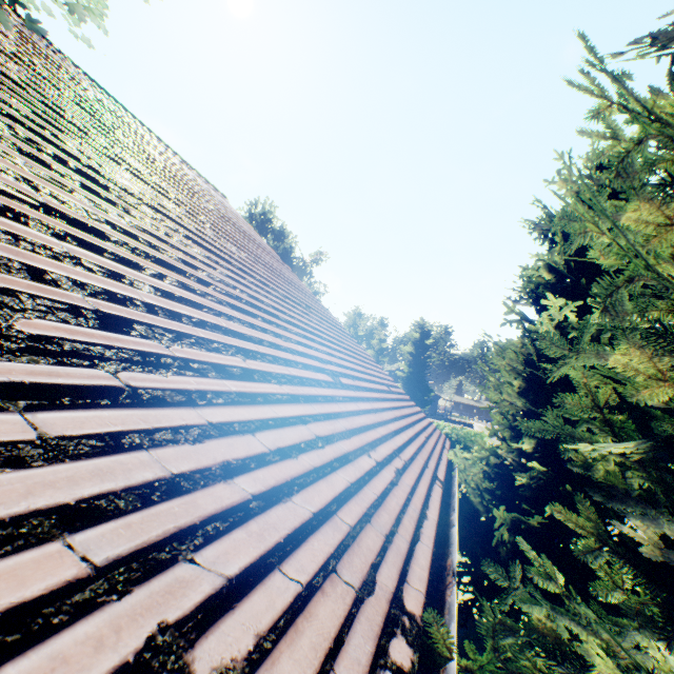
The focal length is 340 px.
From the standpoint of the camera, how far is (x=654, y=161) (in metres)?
1.58

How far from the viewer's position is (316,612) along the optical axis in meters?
1.30

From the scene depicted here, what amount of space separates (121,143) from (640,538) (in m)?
5.35

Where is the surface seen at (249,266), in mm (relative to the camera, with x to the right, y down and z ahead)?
(-1178, -938, 4516)

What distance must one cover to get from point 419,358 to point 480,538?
44590mm

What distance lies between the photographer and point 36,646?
663mm

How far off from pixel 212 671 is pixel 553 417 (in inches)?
93.1

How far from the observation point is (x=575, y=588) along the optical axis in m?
6.02

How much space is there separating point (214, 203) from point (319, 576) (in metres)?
5.77

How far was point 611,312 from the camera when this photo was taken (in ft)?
4.93

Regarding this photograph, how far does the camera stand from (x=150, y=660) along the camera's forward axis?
2.59 feet

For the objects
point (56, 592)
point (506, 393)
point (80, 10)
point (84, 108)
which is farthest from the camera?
point (506, 393)

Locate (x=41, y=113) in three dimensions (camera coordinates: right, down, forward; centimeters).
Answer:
(-219, -166, 250)

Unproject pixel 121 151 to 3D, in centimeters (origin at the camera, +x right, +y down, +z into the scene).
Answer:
(-223, -192, 348)

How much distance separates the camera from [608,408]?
175 centimetres

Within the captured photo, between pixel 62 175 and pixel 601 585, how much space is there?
4.71 metres

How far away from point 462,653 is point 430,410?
226 feet

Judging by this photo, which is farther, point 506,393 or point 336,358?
point 506,393

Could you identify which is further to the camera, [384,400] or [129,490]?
[384,400]

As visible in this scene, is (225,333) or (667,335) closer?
(667,335)

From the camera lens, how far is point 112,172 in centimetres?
283

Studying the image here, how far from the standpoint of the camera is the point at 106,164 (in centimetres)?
285

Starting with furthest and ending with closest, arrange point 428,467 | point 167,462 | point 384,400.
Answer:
point 384,400
point 428,467
point 167,462
